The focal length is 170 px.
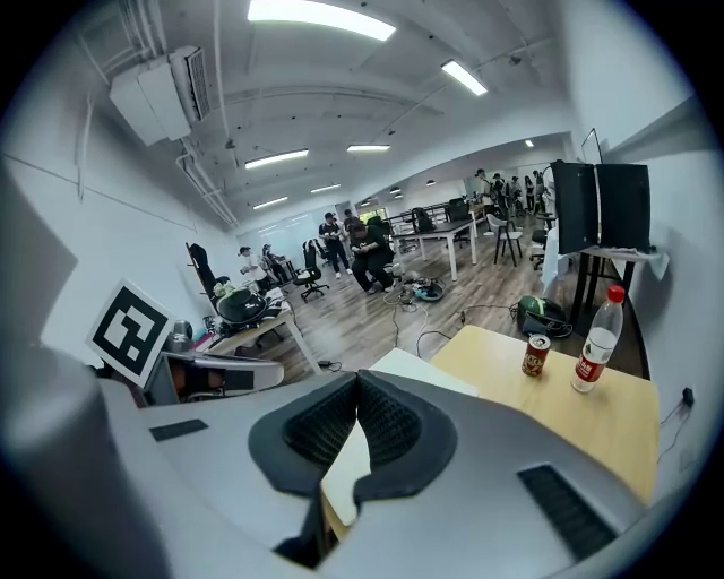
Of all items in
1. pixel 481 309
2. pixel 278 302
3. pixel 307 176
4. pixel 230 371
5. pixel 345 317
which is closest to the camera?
pixel 230 371

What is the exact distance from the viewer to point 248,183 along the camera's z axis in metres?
4.28

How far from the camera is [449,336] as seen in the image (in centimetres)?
140.3

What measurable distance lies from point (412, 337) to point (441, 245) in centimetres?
342.6

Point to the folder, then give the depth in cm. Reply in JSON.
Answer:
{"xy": [413, 366], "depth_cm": 37.9}

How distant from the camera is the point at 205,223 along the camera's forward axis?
9.787 ft

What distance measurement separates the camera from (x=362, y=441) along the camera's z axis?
25.1 cm

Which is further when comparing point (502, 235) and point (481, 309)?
point (502, 235)

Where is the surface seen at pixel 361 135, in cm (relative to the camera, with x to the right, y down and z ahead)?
(5.9, -410.7, 376.6)

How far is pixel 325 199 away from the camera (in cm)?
562.7

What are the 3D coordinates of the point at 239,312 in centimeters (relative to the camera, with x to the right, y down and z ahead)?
(-78.4, 17.6, 97.8)

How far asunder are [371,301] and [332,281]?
1.96m

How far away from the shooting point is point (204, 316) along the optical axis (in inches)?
66.34

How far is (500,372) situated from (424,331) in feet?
4.30

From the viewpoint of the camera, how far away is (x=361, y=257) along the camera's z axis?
105.55 inches

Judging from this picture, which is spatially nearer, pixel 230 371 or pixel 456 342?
pixel 230 371

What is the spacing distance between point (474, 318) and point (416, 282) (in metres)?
0.94

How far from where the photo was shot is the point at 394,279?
2959mm
